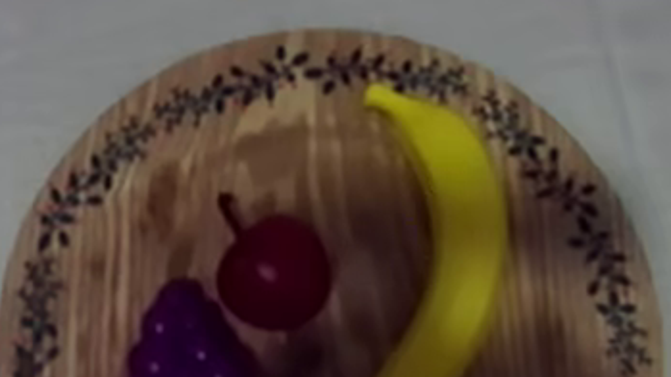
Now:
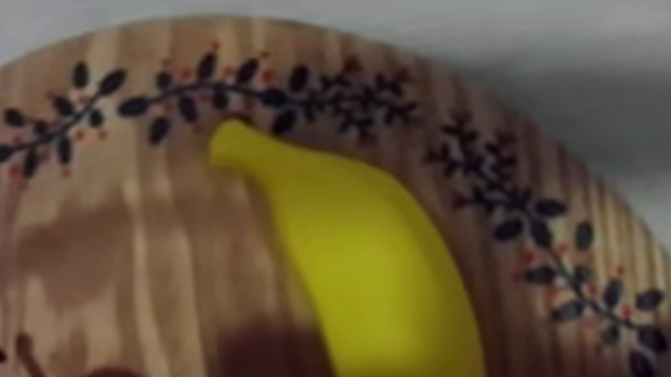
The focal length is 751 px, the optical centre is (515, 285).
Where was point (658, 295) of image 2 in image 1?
[592, 187]
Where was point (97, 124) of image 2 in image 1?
[291, 80]
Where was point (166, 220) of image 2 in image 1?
[330, 137]
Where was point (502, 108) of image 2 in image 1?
[513, 89]
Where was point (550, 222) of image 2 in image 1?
[536, 147]
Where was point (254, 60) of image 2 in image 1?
[383, 55]
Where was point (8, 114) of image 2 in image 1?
[232, 69]
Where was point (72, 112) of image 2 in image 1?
[275, 72]
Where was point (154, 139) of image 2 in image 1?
[326, 92]
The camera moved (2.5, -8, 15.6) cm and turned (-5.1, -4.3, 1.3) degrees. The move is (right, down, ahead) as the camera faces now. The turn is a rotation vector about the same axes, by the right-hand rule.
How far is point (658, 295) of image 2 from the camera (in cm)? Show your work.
In image 1: (592, 187)
Lens distortion: small
Corrected for the turn = (592, 187) rotated by (5.1, 4.3, -1.3) degrees = (648, 114)
Parallax in y = 114 - 295 = -181 px
Pixels from centre = 114 - 285 = -171 px
Depth = (focal length * move down - pixels from centre * move ahead) / parallax = (751 * (-8) - (-171) * 15.6) / (-181) = (-6008 - (-2667.6)) / (-181) = -3340.4 / (-181) = 18.5 cm
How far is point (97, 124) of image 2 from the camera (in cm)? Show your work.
In image 1: (291, 80)
Lens distortion: too large to triangulate
Estimated depth: about 16.7 cm
